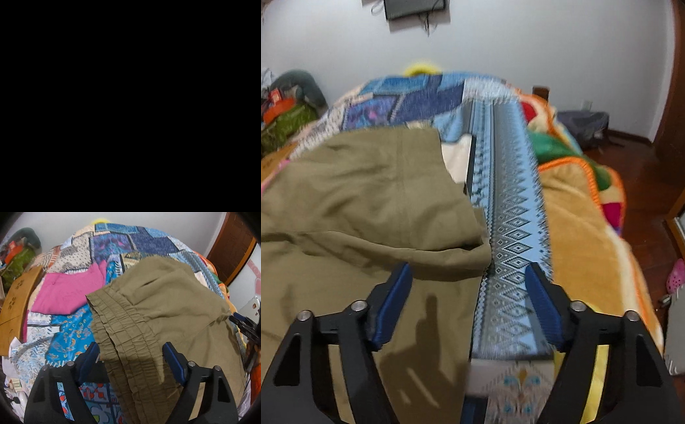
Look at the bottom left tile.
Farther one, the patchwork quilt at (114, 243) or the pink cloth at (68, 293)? the patchwork quilt
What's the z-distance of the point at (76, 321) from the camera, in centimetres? approximately 19.0 cm
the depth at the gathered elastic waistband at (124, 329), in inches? approximately 5.1 in
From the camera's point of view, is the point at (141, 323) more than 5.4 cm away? yes
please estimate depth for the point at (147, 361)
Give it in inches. approximately 4.3 in
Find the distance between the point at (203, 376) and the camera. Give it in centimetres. approximately 5.2 cm
